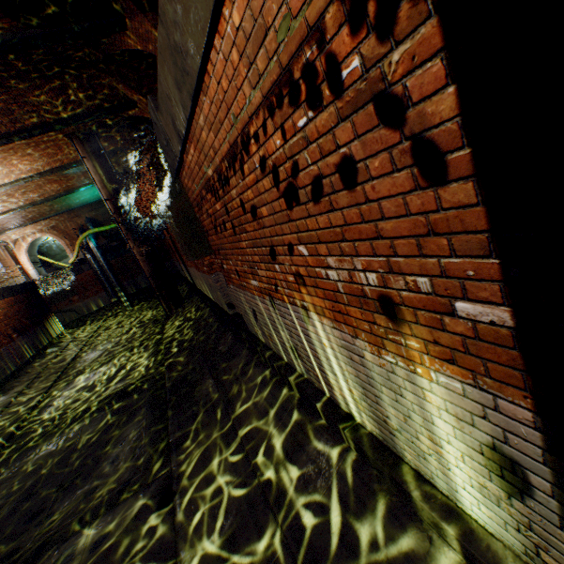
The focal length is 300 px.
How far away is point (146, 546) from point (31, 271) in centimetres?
3267

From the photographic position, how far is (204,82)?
257 cm

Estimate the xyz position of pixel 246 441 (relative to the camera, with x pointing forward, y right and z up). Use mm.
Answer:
(4403, -519, -2322)

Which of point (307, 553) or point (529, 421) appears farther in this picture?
point (307, 553)

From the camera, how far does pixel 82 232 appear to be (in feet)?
92.5

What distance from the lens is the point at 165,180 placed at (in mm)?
7583

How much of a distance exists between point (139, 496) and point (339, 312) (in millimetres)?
4608

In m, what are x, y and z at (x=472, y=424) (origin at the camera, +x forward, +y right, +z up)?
(1.62, 1.01, -0.76)

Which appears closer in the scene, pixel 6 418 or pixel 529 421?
pixel 529 421

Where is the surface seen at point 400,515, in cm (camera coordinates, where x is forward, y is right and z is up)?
(244, 94, -186)

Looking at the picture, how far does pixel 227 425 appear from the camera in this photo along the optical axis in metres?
5.10

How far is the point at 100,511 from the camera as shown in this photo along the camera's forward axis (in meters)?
4.82

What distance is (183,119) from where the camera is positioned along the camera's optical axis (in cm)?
341

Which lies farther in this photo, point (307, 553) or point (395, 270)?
point (307, 553)

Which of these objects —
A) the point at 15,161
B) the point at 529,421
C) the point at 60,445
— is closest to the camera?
the point at 529,421

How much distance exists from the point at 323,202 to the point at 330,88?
625 mm

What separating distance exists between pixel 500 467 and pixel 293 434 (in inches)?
108

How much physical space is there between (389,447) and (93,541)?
4351mm

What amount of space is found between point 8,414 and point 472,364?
1524 cm

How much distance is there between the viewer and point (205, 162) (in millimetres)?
3706

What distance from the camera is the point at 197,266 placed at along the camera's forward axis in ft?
34.9

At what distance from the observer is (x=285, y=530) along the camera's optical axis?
3014 mm

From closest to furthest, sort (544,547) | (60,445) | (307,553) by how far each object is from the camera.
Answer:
(544,547)
(307,553)
(60,445)
